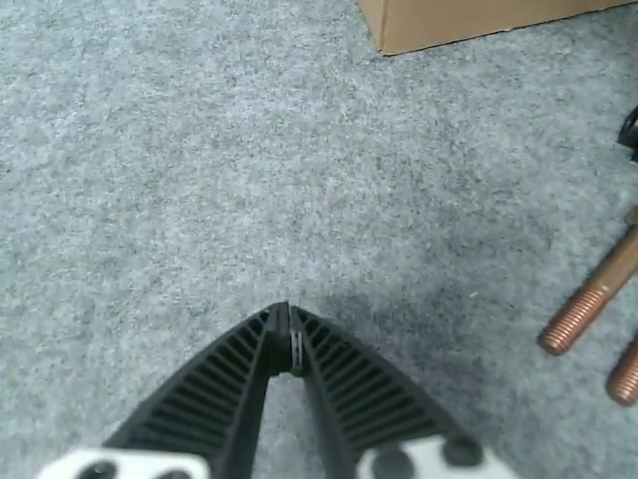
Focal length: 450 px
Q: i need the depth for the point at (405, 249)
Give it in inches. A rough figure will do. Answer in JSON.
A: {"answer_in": 7}
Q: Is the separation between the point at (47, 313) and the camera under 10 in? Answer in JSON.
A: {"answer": true}
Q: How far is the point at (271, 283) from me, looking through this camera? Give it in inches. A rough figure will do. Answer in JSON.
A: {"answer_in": 7}
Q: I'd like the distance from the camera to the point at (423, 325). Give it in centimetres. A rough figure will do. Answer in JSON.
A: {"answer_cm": 17}
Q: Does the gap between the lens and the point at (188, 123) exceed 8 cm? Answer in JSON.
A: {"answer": true}
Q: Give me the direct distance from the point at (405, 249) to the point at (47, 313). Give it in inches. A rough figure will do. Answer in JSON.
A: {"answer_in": 6}
